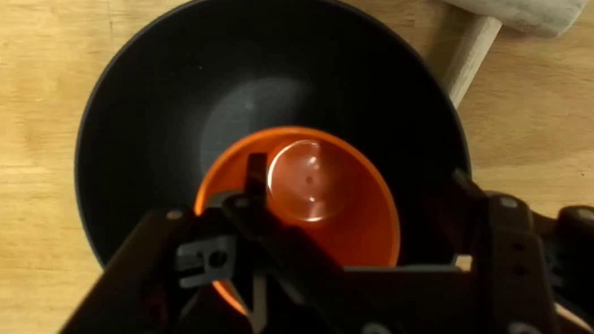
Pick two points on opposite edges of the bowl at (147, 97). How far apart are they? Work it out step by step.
Real size ≈ 15.5 cm
Edge pixels: (75, 147), (430, 75)
Size in pixels = √((430 − 75)² + (147 − 75)²) = 362 px
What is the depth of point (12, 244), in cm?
27.9
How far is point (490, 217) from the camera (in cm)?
11.4
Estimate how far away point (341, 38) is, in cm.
19.0
